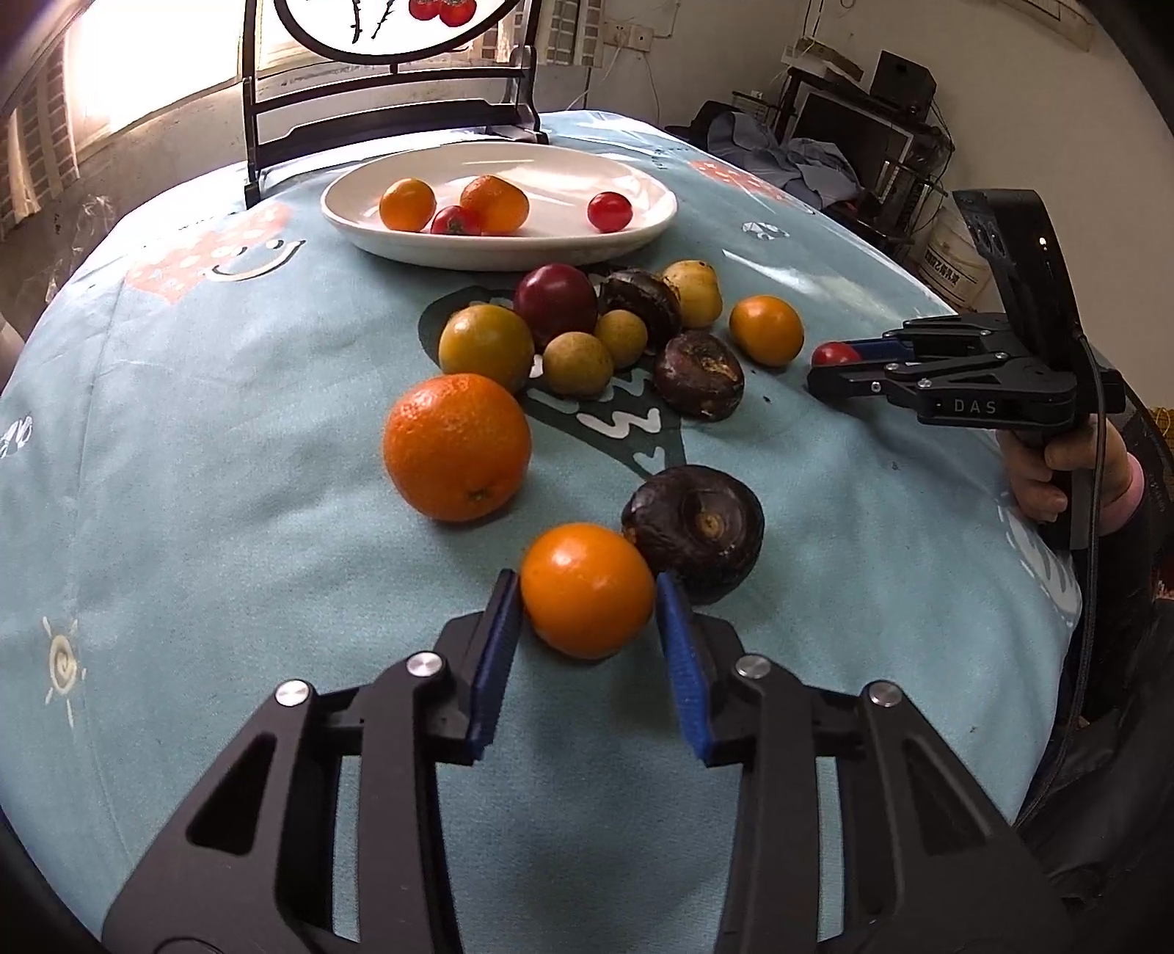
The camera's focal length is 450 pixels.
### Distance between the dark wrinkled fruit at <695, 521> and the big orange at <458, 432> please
2.9in

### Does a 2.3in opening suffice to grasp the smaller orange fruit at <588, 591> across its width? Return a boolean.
true

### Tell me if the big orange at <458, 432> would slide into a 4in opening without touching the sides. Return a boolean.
true

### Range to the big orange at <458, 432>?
4.6in

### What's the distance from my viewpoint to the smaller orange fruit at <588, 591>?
4.1in

